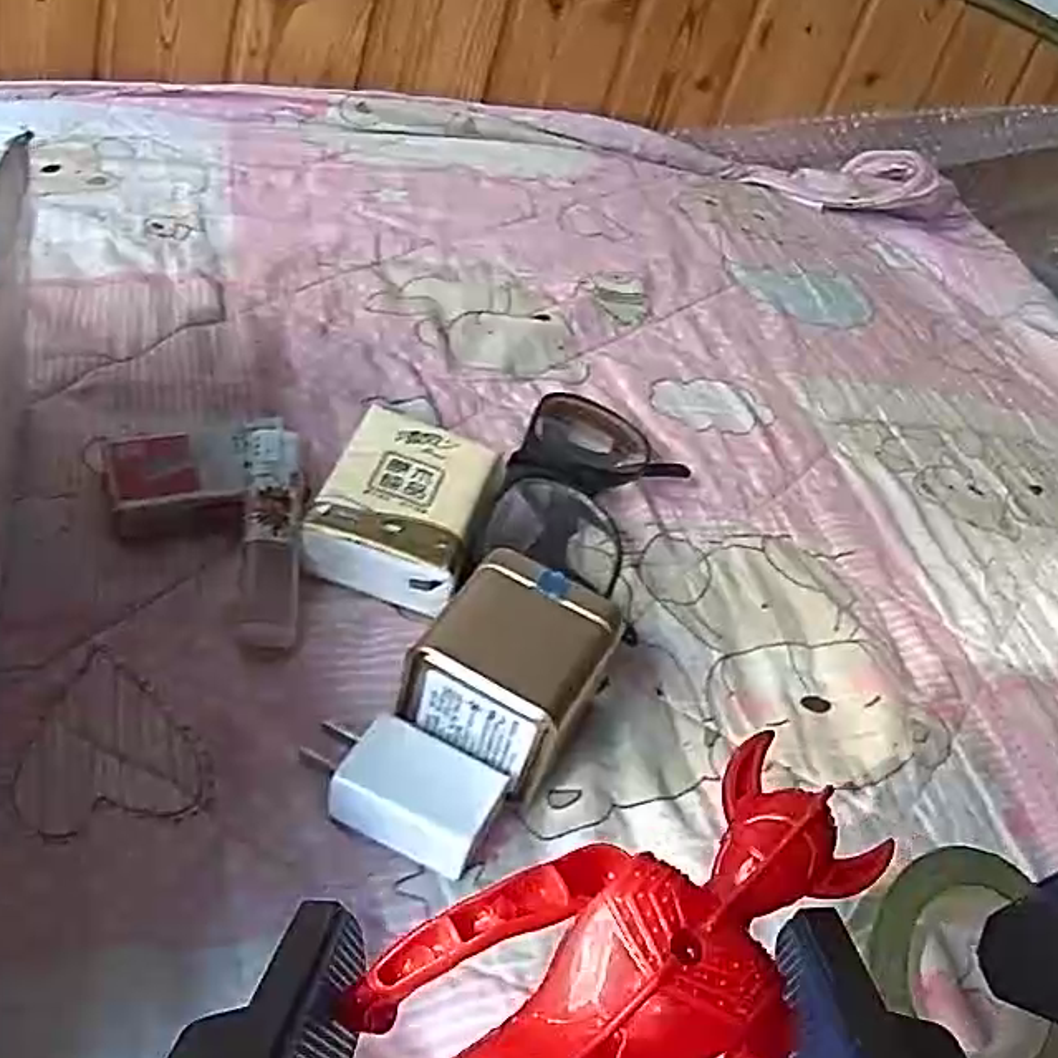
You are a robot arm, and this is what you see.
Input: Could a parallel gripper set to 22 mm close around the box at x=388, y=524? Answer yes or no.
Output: no
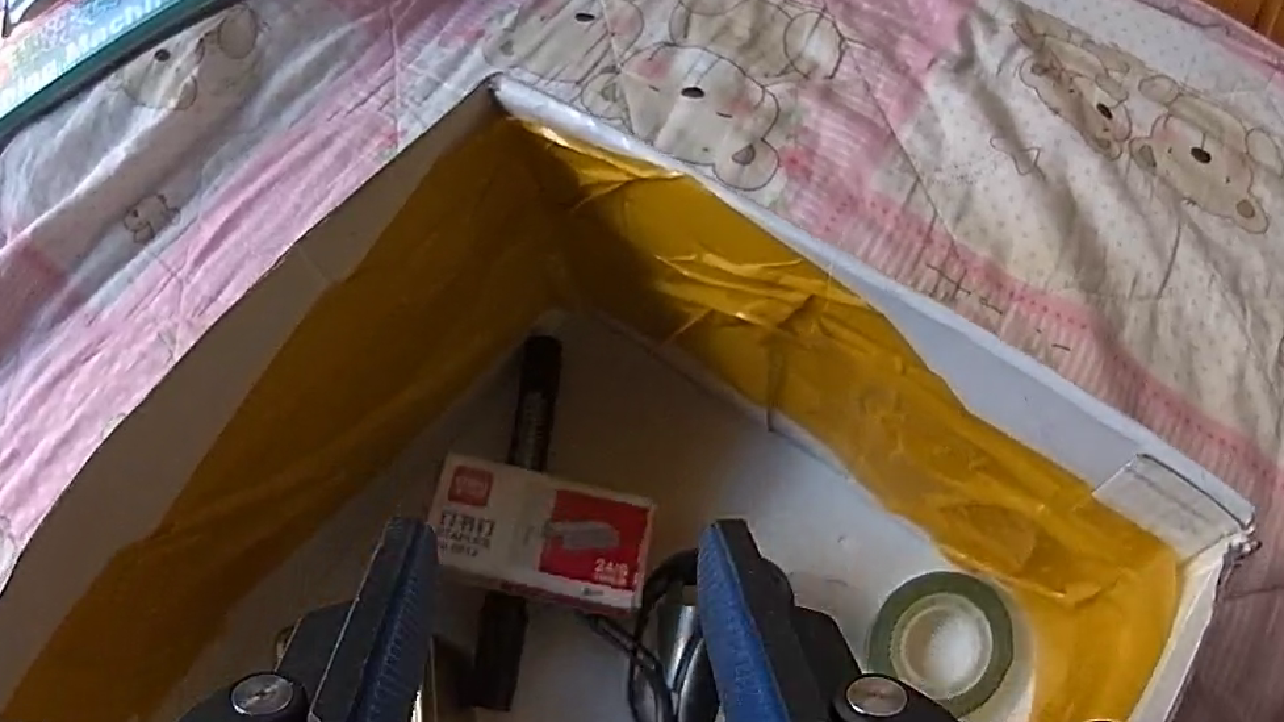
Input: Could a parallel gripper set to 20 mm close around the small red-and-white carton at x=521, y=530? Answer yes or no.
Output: no
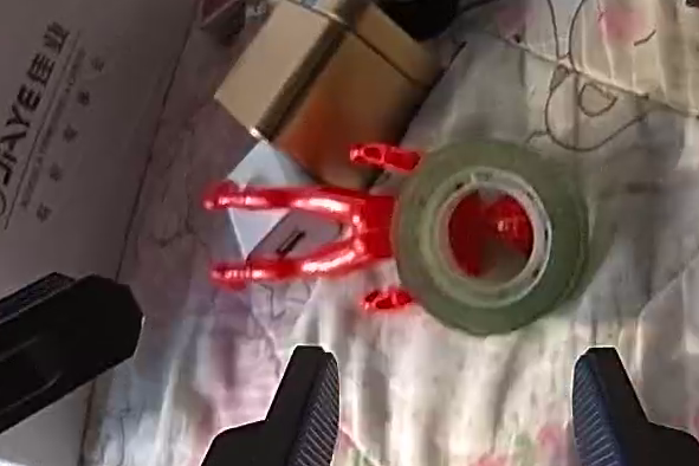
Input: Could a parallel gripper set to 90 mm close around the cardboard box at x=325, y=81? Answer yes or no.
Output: yes
